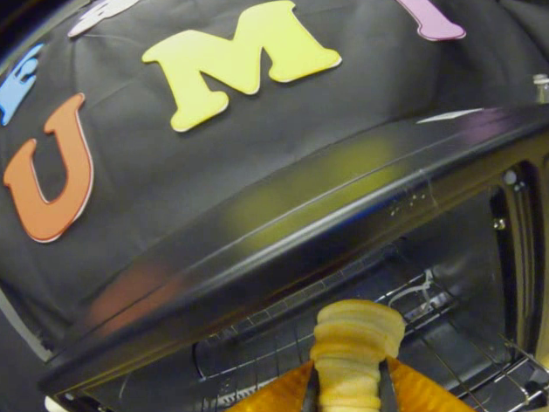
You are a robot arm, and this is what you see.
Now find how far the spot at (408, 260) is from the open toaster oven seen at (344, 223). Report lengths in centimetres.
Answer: 20.6 centimetres
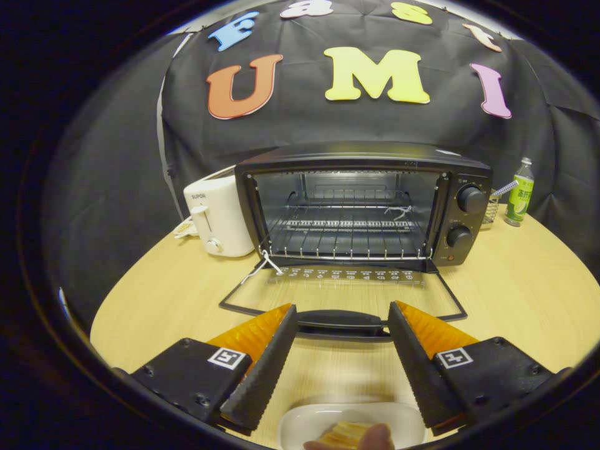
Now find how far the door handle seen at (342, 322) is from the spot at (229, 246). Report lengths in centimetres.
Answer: 25.2 centimetres
